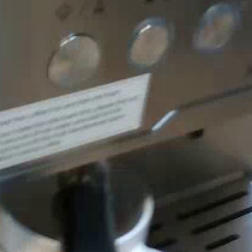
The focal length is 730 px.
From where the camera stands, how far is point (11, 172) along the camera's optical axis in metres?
0.24

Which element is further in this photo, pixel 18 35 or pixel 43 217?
pixel 43 217

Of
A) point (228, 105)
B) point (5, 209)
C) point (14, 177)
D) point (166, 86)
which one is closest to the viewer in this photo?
point (14, 177)

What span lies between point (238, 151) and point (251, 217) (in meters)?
0.05

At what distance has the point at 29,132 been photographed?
0.778 ft

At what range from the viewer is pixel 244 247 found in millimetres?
491

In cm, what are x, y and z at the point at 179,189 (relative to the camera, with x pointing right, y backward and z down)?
(3.8, -51.8, 4.5)

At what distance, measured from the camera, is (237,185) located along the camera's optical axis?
0.54m

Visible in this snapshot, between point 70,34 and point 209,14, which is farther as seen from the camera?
point 209,14

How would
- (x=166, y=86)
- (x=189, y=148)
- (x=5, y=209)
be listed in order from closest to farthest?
(x=166, y=86) → (x=5, y=209) → (x=189, y=148)

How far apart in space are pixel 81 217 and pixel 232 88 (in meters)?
0.08

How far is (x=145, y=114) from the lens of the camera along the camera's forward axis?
0.883 ft

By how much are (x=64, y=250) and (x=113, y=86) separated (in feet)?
0.22

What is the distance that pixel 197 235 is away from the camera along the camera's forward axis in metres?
0.49

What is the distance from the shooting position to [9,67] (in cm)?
21.5

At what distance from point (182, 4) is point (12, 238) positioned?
0.15 m

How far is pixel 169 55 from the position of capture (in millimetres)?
258

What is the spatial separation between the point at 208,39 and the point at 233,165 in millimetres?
286

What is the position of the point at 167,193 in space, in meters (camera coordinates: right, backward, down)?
(0.029, -0.513, 0.048)

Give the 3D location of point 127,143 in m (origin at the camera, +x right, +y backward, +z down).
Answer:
(0.001, -0.273, 0.007)

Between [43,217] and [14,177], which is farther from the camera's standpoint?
[43,217]

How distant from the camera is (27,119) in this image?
23.3 centimetres
